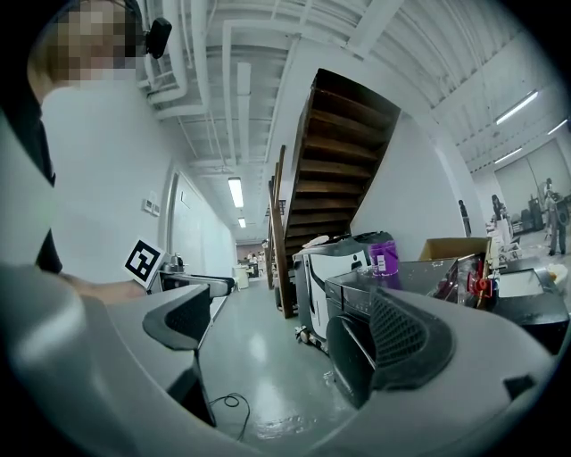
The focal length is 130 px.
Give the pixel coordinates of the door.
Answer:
(350, 358)

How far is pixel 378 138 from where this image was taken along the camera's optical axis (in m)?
1.361

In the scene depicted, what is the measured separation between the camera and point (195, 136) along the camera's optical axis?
125.0 cm

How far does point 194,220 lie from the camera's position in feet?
5.662

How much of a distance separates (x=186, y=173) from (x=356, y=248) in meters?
2.141

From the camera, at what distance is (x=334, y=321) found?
59.5 cm

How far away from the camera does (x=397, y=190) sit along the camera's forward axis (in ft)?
4.655

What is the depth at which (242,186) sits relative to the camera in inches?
106.35

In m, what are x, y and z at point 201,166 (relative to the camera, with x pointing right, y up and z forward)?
(-1.199, 0.809, 1.608)

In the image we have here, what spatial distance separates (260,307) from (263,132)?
3003mm

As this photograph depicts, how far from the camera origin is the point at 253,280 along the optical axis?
4523 mm

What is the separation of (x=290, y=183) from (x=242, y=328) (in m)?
2.150

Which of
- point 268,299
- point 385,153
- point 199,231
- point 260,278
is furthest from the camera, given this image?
point 260,278

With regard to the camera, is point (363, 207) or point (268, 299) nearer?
point (363, 207)

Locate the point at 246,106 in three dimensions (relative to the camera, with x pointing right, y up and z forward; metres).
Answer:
(-0.373, 1.075, 0.973)

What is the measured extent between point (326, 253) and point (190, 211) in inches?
68.35

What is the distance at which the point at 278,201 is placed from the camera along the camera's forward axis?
217.8 centimetres

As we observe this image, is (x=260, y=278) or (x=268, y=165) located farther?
(x=260, y=278)
